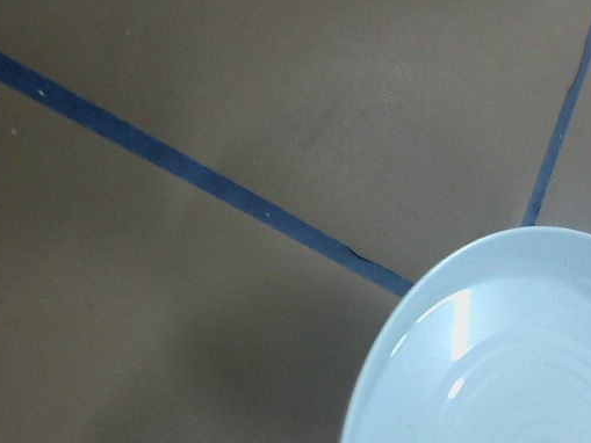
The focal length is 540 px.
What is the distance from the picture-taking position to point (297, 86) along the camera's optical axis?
0.812 feet

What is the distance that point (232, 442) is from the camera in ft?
0.760

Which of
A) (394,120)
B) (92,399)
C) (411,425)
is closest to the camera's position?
(411,425)

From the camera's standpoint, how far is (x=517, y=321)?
20.5 centimetres

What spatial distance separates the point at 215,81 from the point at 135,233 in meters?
0.073

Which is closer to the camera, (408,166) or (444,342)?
(444,342)

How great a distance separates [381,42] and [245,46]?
72 mm

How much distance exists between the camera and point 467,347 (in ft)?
0.651

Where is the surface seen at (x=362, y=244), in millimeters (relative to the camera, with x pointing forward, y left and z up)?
(260, -33, -11)

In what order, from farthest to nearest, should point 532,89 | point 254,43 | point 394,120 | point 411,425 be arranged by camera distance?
point 532,89 > point 394,120 > point 254,43 > point 411,425

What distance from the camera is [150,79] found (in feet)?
0.720

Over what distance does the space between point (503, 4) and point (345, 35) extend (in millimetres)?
108

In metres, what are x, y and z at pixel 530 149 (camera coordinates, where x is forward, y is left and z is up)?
(0.310, -0.135, 0.042)

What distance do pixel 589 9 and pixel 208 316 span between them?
299 millimetres

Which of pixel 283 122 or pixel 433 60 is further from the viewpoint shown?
pixel 433 60

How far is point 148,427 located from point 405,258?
14.2 cm

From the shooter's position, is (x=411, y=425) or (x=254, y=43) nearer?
(x=411, y=425)

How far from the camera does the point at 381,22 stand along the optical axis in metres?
0.268

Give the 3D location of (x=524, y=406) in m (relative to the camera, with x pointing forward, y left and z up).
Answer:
(0.201, -0.086, -0.069)

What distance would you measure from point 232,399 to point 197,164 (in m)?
0.102

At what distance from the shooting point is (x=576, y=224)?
1.072 feet

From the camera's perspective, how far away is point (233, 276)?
0.764ft

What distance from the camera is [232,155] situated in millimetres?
234
